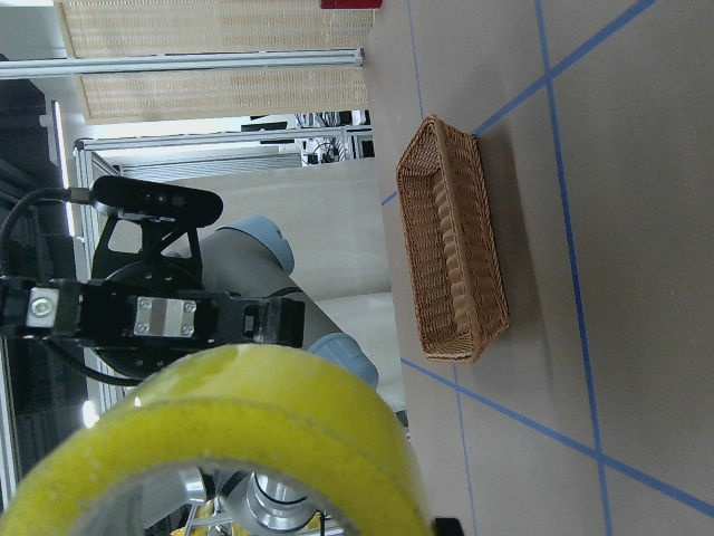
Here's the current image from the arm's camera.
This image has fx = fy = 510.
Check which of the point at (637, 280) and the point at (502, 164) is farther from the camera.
the point at (502, 164)
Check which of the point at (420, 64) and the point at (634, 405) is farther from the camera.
the point at (420, 64)
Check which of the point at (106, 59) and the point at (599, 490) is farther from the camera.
the point at (106, 59)
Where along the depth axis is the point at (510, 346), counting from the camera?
0.676 metres
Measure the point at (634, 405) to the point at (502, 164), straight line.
0.321 metres
